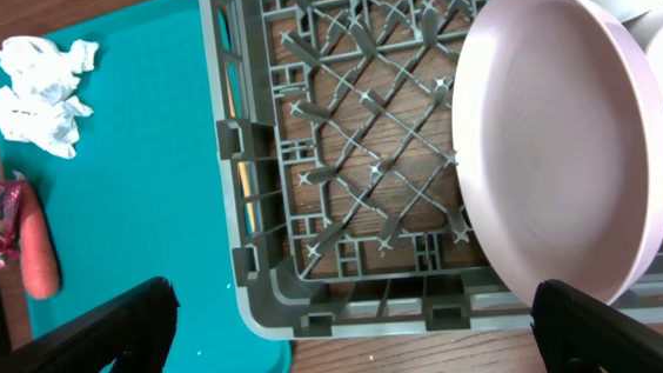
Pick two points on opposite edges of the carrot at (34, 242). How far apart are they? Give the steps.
True span ≈ 12.6 cm
Edge pixels: (24, 185), (44, 298)
Span in the image = √((44 - 24)² + (298 - 185)²) = 115 px
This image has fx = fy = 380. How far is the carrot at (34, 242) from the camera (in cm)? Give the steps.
Depth = focal length · true span / span in the image = 380 · 12.6 / 115 = 41.6 cm
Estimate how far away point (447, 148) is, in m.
0.344
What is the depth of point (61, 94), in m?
0.404
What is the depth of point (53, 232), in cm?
43.3
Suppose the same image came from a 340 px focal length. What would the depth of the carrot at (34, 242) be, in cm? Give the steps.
Depth = focal length · true span / span in the image = 340 · 12.6 / 115 = 37.3 cm
